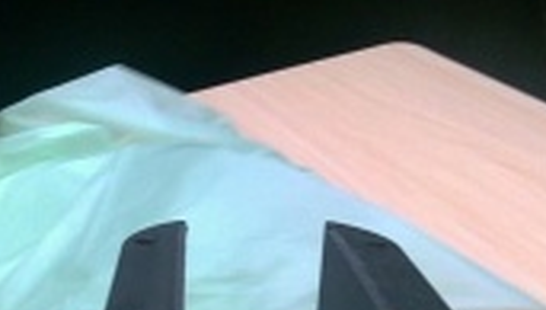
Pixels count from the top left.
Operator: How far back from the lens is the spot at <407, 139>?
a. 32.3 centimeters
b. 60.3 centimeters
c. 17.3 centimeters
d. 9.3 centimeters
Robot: b
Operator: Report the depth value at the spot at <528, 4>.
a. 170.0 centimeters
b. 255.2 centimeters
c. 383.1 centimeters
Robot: a
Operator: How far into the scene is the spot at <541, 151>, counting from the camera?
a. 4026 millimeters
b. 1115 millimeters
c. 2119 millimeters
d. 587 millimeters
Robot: d
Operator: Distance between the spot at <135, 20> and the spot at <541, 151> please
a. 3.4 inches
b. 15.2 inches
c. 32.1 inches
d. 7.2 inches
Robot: c
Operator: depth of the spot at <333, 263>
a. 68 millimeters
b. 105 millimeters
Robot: b
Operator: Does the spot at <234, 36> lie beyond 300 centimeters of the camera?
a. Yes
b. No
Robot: b
